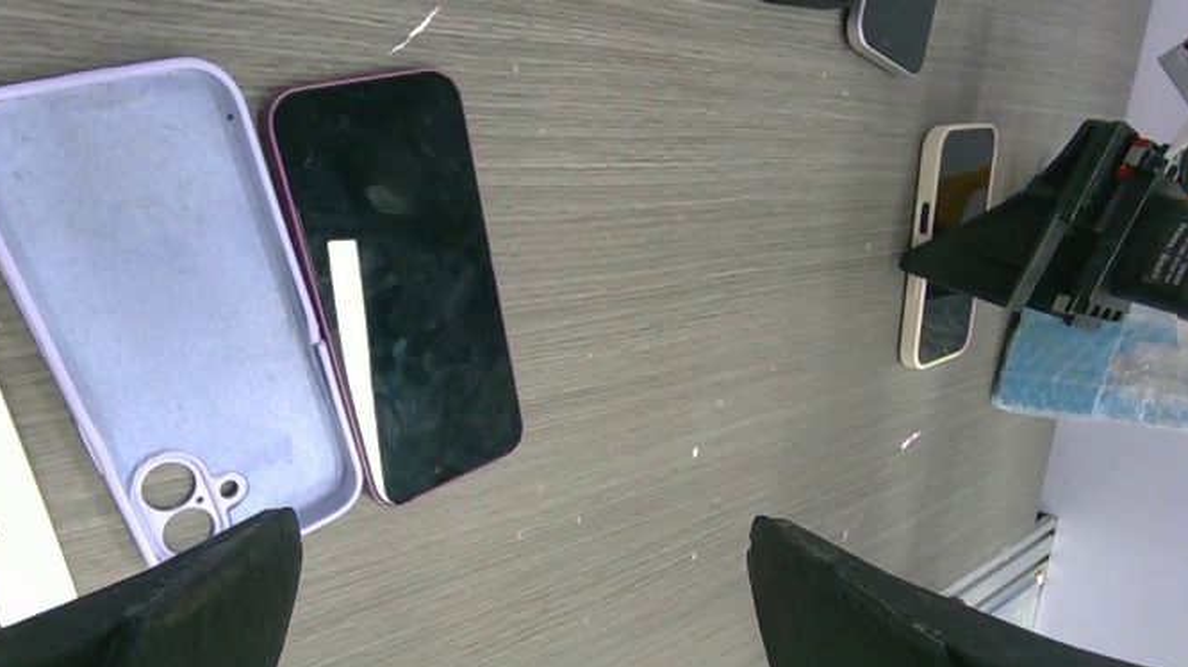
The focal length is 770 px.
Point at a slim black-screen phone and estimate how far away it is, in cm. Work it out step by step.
Location: (370, 134)
Endpoints: (356, 80), (443, 482)
Span in pixels = √((443 − 356)² + (482 − 80)²) = 411 px
True span ≈ 14.4 cm
Distance from the camera = focal length × true span ÷ span in pixels = 770 × 14.4 ÷ 411 = 27.0 cm
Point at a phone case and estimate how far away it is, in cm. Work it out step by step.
Location: (107, 159)
Endpoints: (40, 347), (297, 260)
Span in pixels = √((297 − 40)² + (347 − 260)²) = 271 px
True span ≈ 7.6 cm
Distance from the camera = focal length × true span ÷ span in pixels = 770 × 7.6 ÷ 271 = 21.6 cm
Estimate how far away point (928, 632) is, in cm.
8.5
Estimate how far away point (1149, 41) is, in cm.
63.2
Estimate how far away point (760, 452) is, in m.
0.441
